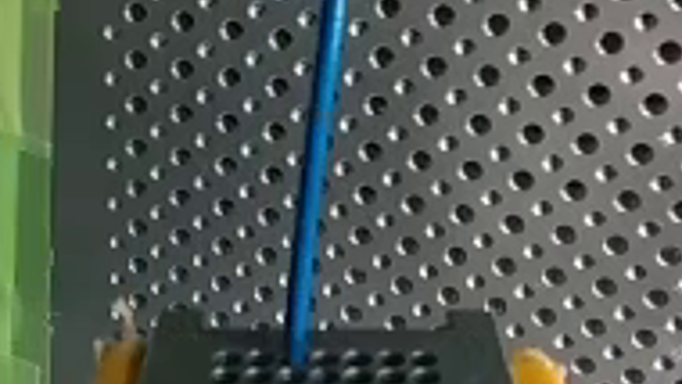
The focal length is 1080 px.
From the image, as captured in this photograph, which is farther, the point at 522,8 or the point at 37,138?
the point at 37,138

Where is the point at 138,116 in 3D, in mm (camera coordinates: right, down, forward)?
(-85, -31, 449)

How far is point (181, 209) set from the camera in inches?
18.34

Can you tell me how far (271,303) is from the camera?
0.48 m

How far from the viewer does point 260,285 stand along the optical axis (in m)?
0.48

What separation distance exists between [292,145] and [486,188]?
3.14 inches

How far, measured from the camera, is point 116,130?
0.45m

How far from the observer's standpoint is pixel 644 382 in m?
0.45

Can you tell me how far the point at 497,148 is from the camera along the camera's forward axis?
1.384 feet

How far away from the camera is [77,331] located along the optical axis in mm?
515

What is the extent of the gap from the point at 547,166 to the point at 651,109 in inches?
1.72

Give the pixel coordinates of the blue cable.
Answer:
(328, 73)

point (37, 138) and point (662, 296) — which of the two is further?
point (37, 138)

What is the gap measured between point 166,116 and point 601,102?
0.568 ft

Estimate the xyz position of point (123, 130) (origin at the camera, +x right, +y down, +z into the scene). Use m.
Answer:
(-0.092, -0.026, 0.454)

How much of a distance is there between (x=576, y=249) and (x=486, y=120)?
0.209 ft

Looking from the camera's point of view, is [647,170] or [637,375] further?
[637,375]

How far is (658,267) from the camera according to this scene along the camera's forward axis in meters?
0.42
